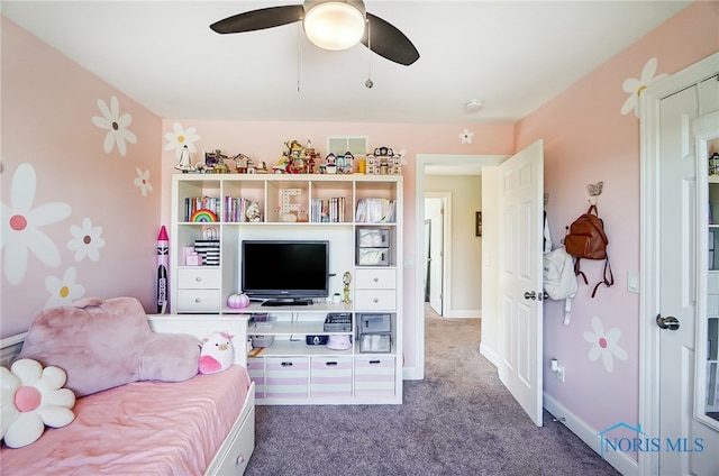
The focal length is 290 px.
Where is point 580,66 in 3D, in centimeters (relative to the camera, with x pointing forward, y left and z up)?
(184, -138, 107)

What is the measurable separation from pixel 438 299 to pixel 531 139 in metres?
3.34

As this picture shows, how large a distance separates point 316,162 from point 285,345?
5.44ft

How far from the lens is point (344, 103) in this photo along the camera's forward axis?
7.74ft

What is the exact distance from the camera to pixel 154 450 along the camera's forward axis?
109 cm

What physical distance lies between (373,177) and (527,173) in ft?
3.84

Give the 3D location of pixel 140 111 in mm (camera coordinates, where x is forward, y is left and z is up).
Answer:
(2398, 1784, 1032)

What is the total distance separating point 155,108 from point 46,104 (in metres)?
0.88

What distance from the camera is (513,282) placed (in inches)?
96.4

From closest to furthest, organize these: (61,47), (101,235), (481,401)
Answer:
(61,47)
(101,235)
(481,401)

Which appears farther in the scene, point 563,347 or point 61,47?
point 563,347

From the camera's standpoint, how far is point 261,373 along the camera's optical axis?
2369 mm

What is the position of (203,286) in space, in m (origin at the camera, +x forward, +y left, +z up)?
(2.38, 1.26, -0.40)

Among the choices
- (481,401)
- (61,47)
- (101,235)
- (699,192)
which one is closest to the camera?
(699,192)

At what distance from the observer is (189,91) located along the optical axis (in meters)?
2.19

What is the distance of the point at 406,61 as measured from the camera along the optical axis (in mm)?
1309

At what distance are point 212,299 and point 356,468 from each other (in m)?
1.60

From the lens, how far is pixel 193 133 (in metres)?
2.70

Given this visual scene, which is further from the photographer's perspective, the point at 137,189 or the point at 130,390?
the point at 137,189

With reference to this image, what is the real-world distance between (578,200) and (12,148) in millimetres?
3297

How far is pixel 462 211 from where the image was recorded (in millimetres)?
4910

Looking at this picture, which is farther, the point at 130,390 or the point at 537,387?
the point at 537,387

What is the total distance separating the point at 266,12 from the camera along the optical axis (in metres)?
1.09
